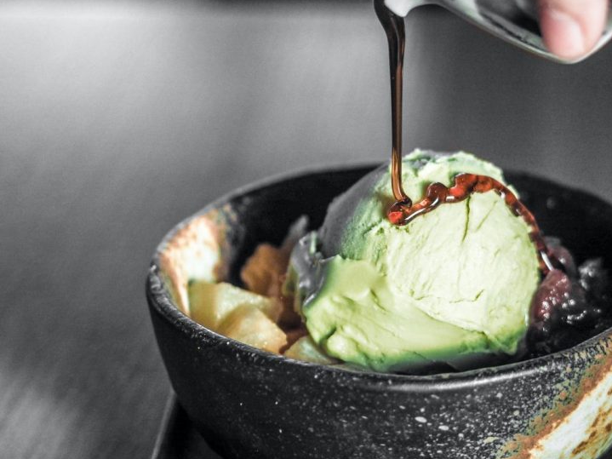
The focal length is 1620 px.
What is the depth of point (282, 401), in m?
0.377
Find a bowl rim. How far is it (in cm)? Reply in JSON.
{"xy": [397, 379], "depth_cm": 37.2}
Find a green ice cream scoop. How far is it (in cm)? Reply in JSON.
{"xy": [418, 274], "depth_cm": 41.8}
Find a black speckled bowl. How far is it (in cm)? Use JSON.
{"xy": [402, 415], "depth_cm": 37.2}
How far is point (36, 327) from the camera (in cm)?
50.4
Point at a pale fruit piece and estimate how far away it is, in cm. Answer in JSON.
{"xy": [224, 302], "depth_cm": 42.7}
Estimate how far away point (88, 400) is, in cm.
46.6
